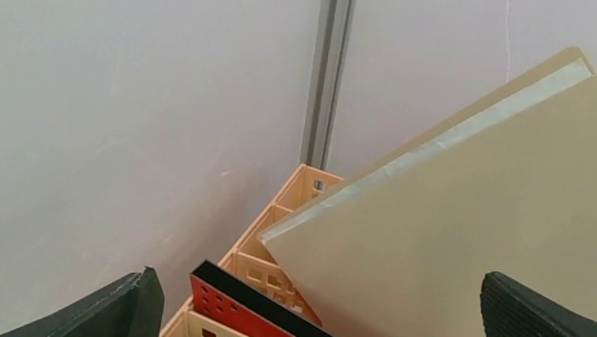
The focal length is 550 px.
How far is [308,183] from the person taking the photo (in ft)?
2.127

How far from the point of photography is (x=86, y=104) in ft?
1.322

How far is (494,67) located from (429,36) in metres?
0.082

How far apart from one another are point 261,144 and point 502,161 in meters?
0.371

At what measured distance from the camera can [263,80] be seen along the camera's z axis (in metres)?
0.609

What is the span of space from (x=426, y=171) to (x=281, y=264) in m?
0.188

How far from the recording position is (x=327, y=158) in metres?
0.802

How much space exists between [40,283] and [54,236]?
1.58 inches

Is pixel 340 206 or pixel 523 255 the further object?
pixel 340 206

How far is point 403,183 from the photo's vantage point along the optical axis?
38.6 cm

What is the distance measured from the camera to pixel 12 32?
13.09 inches

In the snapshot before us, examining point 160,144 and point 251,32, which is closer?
point 160,144

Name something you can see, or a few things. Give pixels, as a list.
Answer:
- large beige folder [514, 266]
- peach file organizer [287, 209]

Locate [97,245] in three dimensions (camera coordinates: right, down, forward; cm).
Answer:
(-16.8, 6.5, 46.7)

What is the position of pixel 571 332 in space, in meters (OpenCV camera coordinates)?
(0.048, 0.029, 0.092)

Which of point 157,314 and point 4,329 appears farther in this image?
point 4,329

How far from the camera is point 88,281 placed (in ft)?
1.554

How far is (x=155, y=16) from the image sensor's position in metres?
0.429
